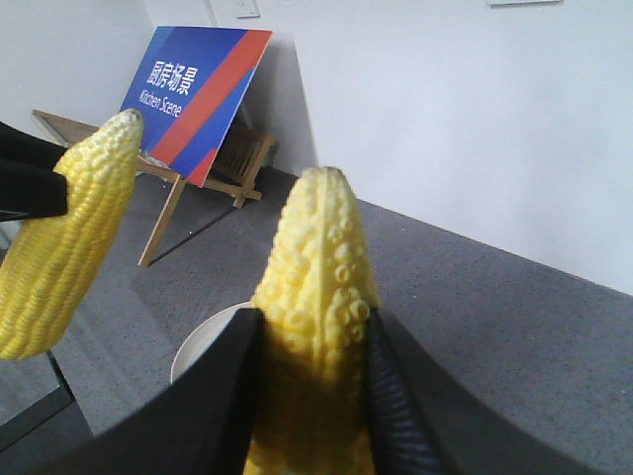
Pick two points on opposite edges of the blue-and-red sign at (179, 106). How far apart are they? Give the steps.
Physical size ~ 29.3 cm
Opposite edges: (156, 157), (216, 28)
Apparent size = sqrt((216 - 156)**2 + (157 - 28)**2) = 142 px
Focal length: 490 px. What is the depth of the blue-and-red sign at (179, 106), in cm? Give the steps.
Depth = focal length * physical size / apparent size = 490 * 29.3 / 142 = 101.1 cm
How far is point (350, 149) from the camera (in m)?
0.929
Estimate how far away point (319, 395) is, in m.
0.105
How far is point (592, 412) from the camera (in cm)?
51.3
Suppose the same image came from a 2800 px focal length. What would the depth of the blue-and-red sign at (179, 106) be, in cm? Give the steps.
Depth = focal length * physical size / apparent size = 2800 * 29.3 / 142 = 577.7 cm
